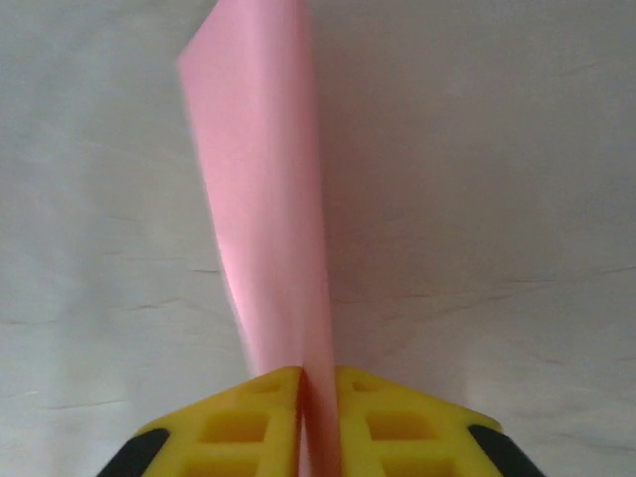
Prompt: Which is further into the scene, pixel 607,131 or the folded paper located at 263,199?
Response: the folded paper located at 263,199

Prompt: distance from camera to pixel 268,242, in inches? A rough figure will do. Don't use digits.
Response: six inches

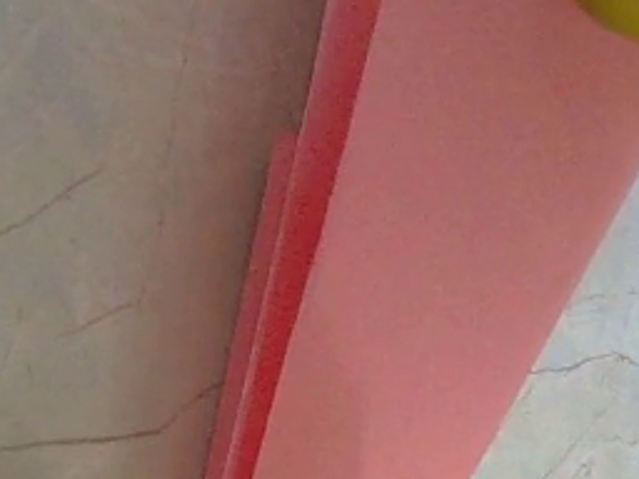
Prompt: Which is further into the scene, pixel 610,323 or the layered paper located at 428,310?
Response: pixel 610,323

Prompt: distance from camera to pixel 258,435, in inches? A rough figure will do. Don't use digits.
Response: four inches

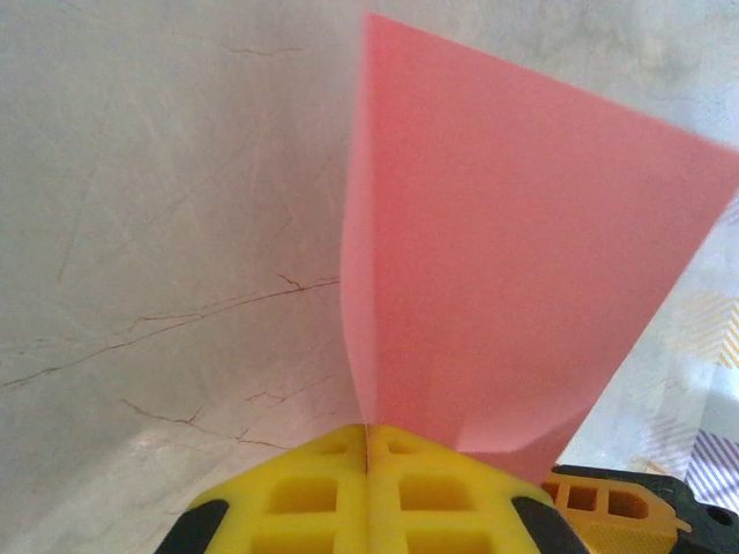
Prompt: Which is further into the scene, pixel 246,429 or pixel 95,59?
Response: pixel 246,429

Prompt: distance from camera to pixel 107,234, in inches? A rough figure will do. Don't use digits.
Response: three inches

